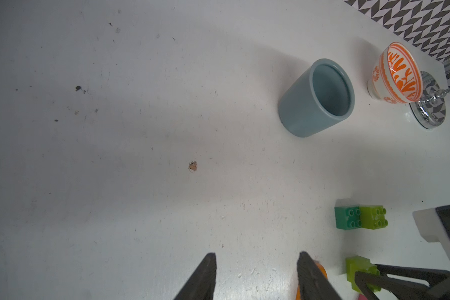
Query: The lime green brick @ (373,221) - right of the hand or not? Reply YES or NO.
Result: YES
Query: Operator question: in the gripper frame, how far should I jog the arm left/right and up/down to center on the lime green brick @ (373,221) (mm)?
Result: right: 188, then down: 103
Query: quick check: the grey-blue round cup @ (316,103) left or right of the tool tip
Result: right
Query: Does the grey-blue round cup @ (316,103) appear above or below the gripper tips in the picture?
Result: above
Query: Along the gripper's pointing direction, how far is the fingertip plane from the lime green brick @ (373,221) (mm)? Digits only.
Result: 128
